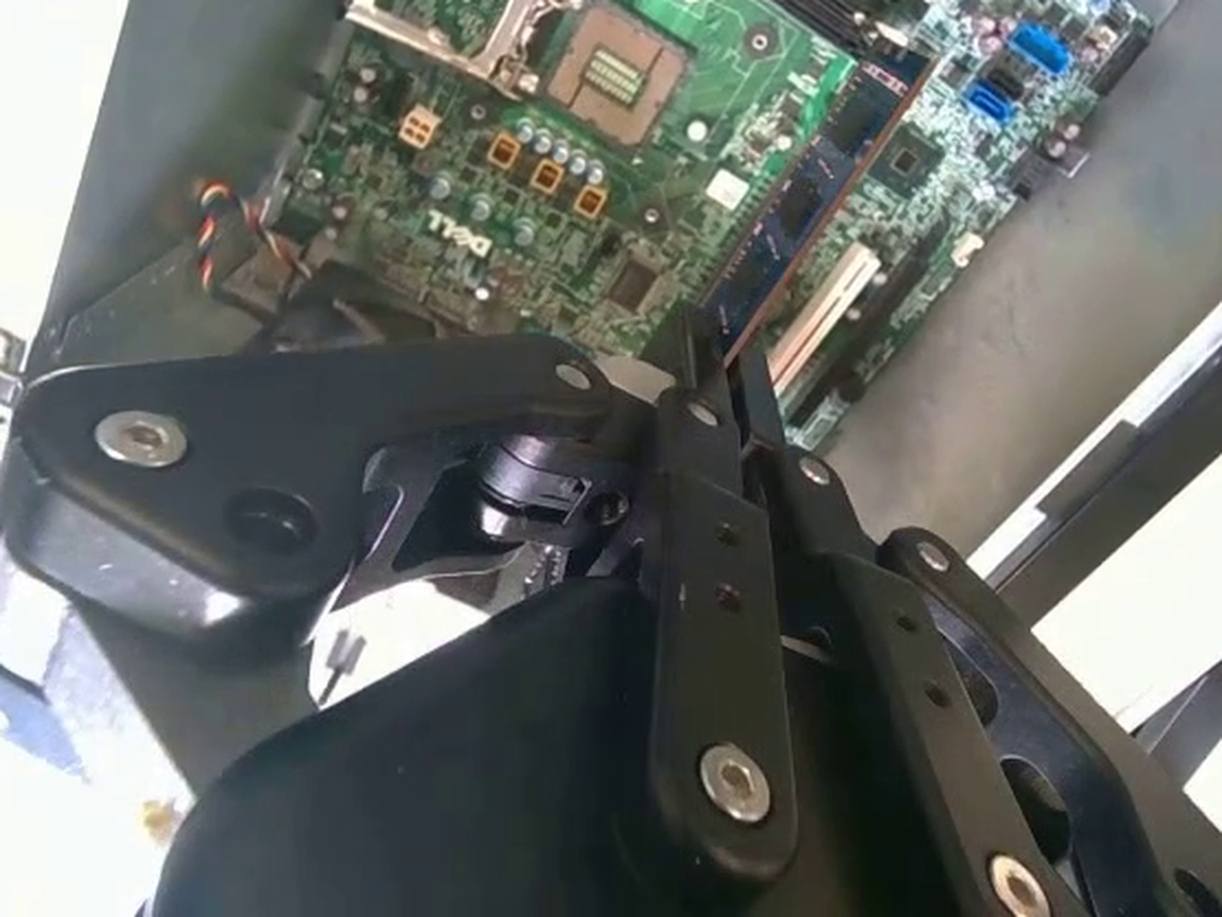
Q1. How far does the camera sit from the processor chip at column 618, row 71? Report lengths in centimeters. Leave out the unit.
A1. 31.5

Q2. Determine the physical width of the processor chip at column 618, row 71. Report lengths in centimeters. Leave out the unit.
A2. 4.0

